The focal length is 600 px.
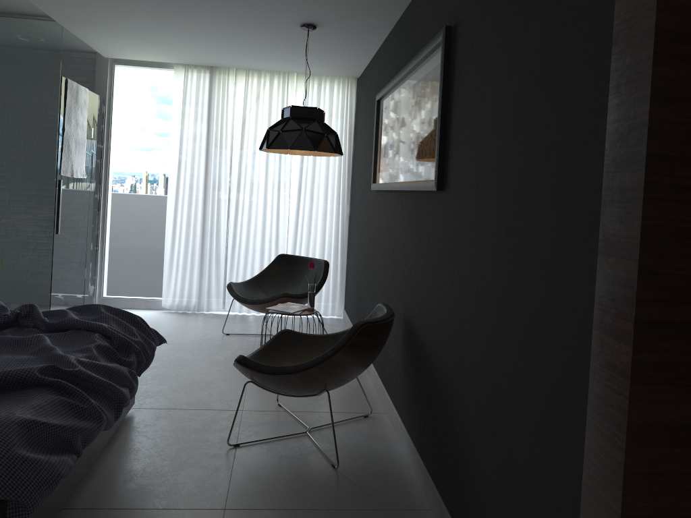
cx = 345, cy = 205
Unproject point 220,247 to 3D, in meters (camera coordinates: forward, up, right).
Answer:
(6.06, -0.42, -1.27)

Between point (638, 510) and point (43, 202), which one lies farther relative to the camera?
point (43, 202)

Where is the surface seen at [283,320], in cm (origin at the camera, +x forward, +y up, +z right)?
(594, -114, -62)

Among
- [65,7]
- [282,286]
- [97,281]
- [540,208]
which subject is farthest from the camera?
[97,281]

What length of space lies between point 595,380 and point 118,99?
592 cm

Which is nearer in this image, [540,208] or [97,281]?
[540,208]

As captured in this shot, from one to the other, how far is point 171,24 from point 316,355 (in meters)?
2.68

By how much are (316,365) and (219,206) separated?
3.48m

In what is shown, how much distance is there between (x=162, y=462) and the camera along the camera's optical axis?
2.77 meters

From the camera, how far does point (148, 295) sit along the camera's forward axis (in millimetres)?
6109

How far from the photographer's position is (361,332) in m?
2.83

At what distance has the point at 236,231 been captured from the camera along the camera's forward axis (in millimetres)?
6042

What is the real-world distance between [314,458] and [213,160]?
12.3 ft

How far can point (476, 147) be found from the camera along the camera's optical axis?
7.23 feet

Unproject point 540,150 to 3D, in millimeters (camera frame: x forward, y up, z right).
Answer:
(1650, 153, 541)

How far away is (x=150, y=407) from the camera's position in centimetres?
343

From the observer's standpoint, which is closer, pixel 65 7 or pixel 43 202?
pixel 65 7

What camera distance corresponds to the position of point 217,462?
9.19 ft

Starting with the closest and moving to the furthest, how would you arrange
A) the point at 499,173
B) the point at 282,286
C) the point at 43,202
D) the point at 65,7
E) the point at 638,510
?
1. the point at 638,510
2. the point at 499,173
3. the point at 65,7
4. the point at 43,202
5. the point at 282,286

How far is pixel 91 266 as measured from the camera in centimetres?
581

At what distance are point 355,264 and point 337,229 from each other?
758mm

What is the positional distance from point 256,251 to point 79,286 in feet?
5.48

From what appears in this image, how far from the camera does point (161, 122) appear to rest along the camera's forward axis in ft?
19.9
